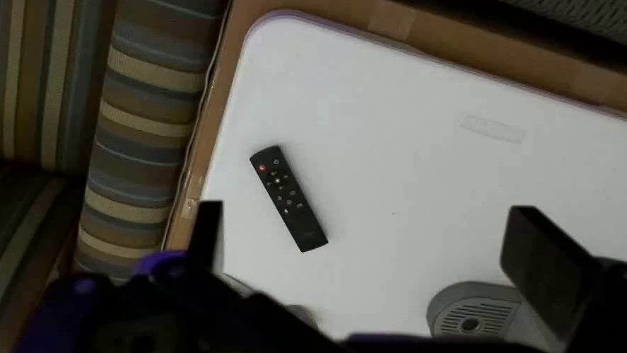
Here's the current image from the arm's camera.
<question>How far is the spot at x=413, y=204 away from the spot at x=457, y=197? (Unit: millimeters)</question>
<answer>56</answer>
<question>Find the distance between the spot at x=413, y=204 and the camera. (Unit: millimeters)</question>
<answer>672</answer>
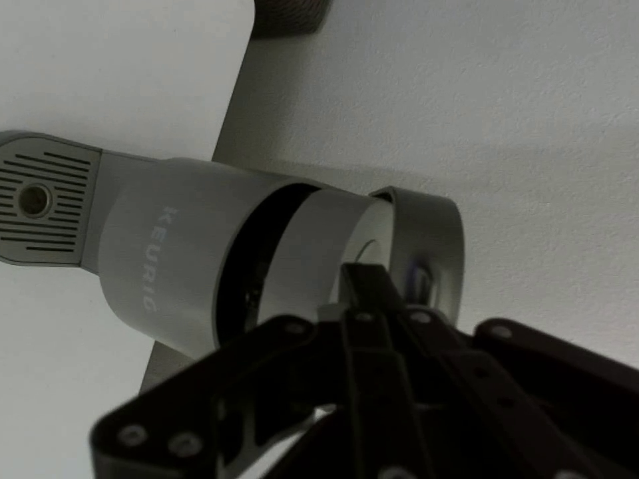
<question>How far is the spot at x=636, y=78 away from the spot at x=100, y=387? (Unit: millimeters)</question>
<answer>695</answer>
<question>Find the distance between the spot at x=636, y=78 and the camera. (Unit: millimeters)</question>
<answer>596</answer>
